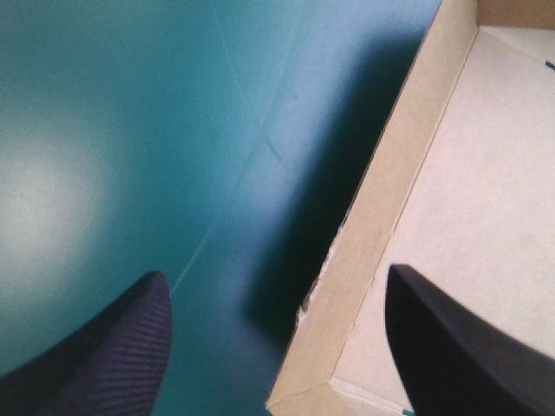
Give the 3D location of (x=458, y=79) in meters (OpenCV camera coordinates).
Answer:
(0.134, -0.078, 0.314)

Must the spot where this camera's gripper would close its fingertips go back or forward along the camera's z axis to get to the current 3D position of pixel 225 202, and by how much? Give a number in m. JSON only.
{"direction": "forward", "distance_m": 0.166}

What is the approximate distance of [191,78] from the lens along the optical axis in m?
0.284

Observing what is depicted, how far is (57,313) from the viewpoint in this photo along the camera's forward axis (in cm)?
26.5

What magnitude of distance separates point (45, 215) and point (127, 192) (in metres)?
0.049

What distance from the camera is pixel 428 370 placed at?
9.2cm

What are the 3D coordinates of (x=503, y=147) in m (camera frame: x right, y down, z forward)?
(0.168, -0.029, 0.317)

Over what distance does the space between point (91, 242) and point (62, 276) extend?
2.6cm

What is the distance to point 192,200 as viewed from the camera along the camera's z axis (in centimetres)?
28.2

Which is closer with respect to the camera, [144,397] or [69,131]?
[144,397]

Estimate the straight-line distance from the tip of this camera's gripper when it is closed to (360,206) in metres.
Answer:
0.127

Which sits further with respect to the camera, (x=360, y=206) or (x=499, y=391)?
(x=360, y=206)

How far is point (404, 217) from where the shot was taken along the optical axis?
305 millimetres

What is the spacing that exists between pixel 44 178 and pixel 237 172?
0.117 metres

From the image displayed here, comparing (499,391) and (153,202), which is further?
(153,202)

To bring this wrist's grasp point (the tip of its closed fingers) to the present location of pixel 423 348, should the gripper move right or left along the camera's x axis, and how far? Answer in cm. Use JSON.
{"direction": "right", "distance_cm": 3.1}

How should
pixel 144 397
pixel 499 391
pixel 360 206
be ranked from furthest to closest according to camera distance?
pixel 360 206, pixel 144 397, pixel 499 391

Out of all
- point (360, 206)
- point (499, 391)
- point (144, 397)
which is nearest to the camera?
point (499, 391)

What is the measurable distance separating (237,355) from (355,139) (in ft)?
0.548

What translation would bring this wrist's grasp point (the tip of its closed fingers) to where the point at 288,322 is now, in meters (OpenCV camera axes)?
(0.008, 0.061, 0.171)

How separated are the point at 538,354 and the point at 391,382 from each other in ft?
0.826

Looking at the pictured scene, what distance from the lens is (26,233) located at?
26.1cm

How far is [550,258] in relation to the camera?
0.319 metres

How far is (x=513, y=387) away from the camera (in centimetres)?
6.3

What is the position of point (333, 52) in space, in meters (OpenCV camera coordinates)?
(0.041, -0.093, 0.299)

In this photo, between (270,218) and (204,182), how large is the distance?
0.167 ft

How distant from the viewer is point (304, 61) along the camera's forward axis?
0.296 m
